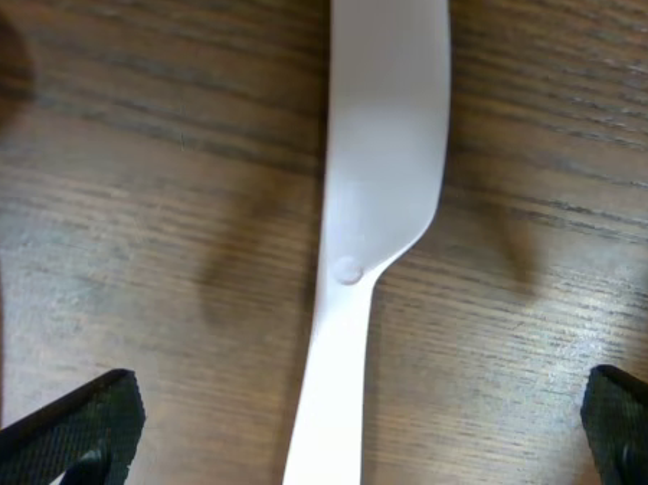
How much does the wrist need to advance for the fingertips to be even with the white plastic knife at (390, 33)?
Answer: 17 mm
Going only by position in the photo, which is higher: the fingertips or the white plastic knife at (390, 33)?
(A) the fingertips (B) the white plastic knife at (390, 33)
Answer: B
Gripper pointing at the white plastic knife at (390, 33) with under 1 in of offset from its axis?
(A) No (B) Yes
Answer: A
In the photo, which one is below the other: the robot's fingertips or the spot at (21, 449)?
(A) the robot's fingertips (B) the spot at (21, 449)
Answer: B
